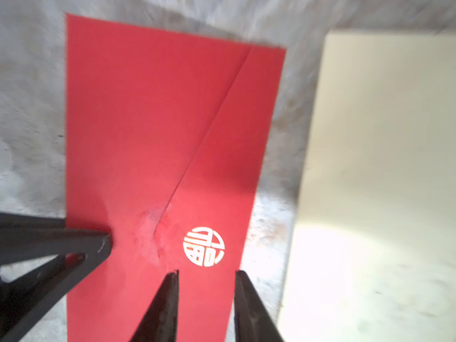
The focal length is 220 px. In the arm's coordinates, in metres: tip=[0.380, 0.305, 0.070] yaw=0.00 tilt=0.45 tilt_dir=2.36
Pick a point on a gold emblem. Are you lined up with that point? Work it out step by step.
Gold emblem: pixel (203, 247)
Where the gripper would land: (223, 233)
Gap right in the image ≈ -0.012 m
Gap up in the image ≈ -0.010 m
Image right, in the arm's axes = (cos(yaw), sin(yaw)) = (cos(0.00), sin(0.00)) = (1.000, 0.000)
Image up, in the arm's axes = (-sin(yaw), cos(yaw)) = (0.000, 1.000)
Move = gap right × image right + gap up × image up = -0.012 × (1.000, 0.000) + (-0.010) × (0.000, 1.000) = (-0.012, -0.010) m
Goal = tip + move = (0.380, 0.305) + (-0.012, -0.010) = (0.368, 0.295) m
Distance to move = √((-0.012)² + (-0.010)²) = 0.016 m
Lined up (within 0.02 m)? 0.016 < 0.02, so yes
